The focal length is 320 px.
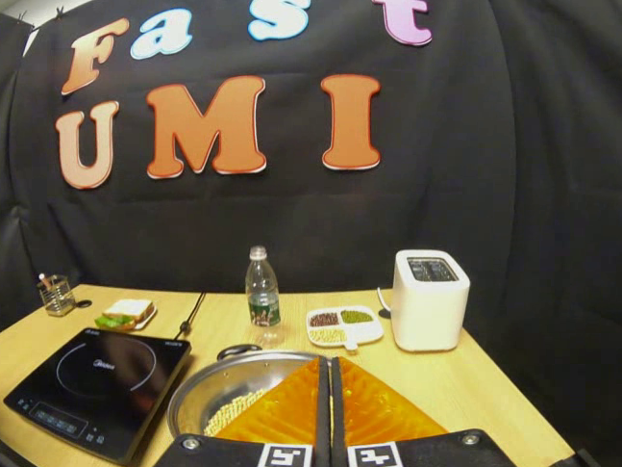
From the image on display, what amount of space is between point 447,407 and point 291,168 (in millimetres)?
707

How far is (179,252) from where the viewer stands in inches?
33.38

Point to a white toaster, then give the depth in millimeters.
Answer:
[430,299], 464 millimeters

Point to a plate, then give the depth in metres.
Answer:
(145,321), 0.622 metres

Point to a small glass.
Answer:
(57, 295)

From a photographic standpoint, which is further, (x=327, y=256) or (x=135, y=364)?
(x=327, y=256)

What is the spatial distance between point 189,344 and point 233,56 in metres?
0.813

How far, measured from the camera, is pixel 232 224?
83.3 centimetres

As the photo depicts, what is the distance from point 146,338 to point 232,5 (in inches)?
40.00

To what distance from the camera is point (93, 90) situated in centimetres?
71.0

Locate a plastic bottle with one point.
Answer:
(261, 295)

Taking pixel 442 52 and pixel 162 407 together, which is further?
pixel 442 52

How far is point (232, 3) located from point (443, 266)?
100.1cm

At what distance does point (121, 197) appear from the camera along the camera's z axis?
2.627 ft

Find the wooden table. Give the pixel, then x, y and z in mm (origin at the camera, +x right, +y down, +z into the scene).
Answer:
[478,396], at (248, 282, 352)

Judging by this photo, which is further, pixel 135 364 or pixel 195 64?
pixel 195 64

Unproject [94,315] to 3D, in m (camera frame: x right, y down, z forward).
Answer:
(-0.567, 0.245, 0.630)

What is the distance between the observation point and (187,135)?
0.758 m

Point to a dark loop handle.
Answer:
[239,350]

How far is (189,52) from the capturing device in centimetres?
69.9

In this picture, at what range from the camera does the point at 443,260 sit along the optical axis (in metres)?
0.565

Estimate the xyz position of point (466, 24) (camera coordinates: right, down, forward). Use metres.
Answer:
(0.490, -0.755, 0.665)

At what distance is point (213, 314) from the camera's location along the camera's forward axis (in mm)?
688
